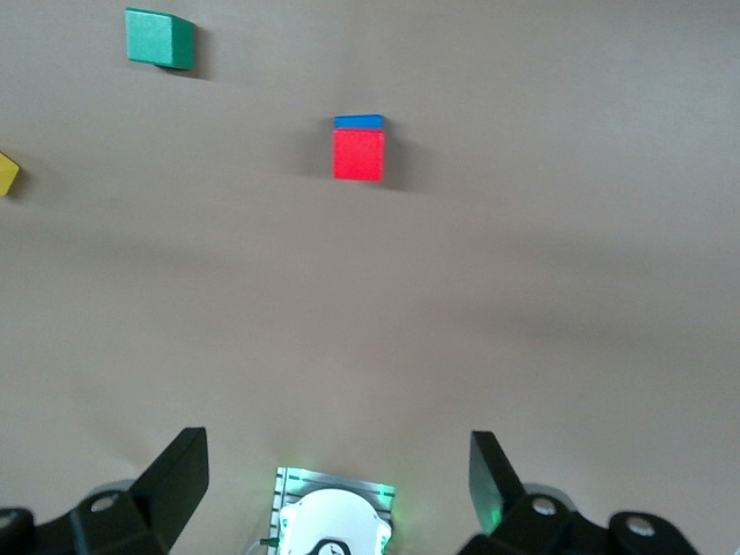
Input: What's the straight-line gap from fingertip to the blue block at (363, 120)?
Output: 39.6 cm
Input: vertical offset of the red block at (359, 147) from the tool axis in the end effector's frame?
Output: up by 15.7 cm
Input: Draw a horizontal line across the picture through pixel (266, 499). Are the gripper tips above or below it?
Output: above
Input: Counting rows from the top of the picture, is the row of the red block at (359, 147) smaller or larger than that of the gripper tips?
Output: smaller
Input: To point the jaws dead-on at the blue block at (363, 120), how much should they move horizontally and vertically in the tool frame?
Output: right by 0.4 cm, then up by 19.3 cm
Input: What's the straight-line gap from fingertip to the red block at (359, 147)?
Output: 33.8 cm
